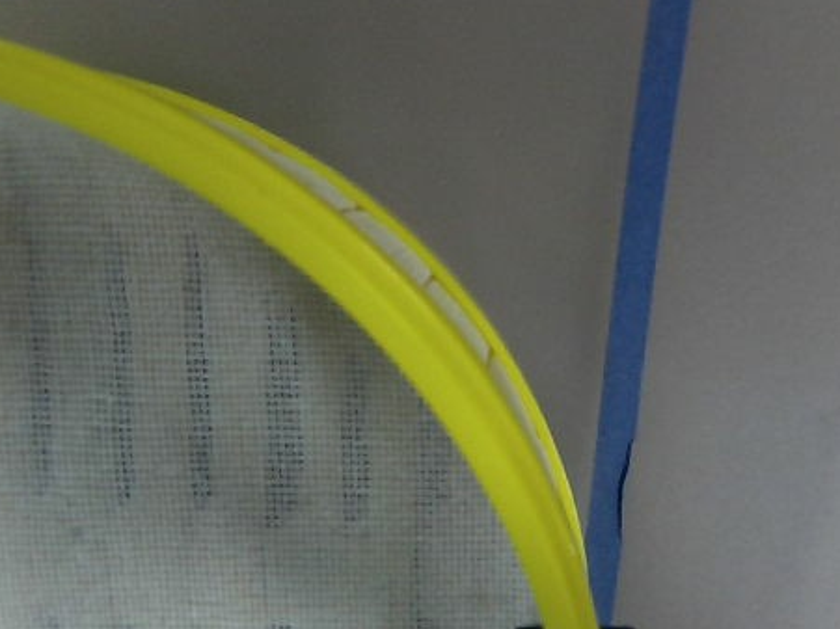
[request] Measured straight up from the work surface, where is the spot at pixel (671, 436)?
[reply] 0.0 cm
